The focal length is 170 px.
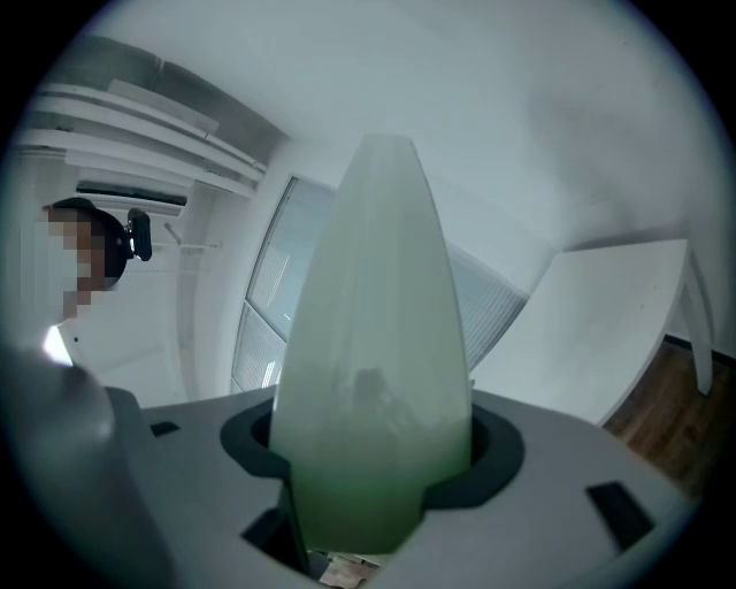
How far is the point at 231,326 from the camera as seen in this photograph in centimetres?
137.5

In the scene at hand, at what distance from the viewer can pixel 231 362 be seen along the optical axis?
1464 mm

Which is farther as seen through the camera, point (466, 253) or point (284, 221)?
point (284, 221)

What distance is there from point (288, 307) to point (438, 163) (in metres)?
1.186

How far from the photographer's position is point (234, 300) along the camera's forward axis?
131.9 cm

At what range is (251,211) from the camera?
115.2 cm

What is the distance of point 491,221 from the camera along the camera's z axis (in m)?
0.639

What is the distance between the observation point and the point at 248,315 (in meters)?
1.267

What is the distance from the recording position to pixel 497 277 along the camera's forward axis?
670mm

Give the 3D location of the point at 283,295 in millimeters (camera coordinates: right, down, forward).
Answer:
(-576, 0, 1093)

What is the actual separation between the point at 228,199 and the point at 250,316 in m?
1.153

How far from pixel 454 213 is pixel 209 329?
2.515 metres

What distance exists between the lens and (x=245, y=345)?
1.333 metres

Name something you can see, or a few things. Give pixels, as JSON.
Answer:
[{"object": "folder", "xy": [375, 344]}]

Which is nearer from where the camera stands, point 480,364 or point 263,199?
point 480,364

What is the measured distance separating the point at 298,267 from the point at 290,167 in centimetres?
72.9

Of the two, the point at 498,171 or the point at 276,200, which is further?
the point at 276,200

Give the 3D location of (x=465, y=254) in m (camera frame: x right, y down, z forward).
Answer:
(0.427, -0.180, 0.710)
